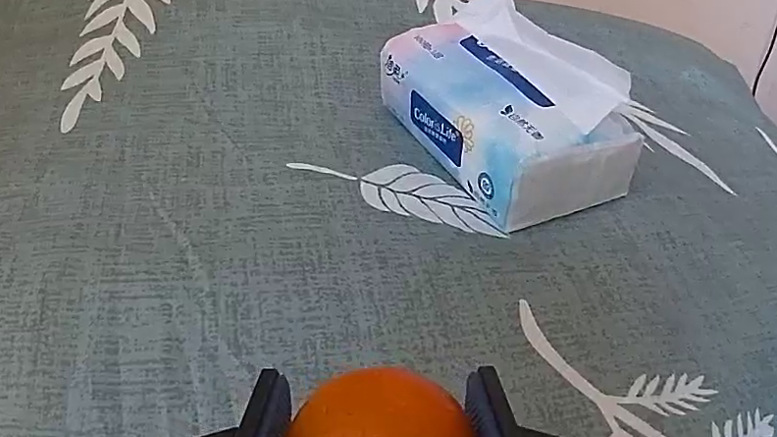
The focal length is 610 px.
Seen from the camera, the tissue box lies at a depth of 0.273 m.
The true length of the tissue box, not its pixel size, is 0.143 m.
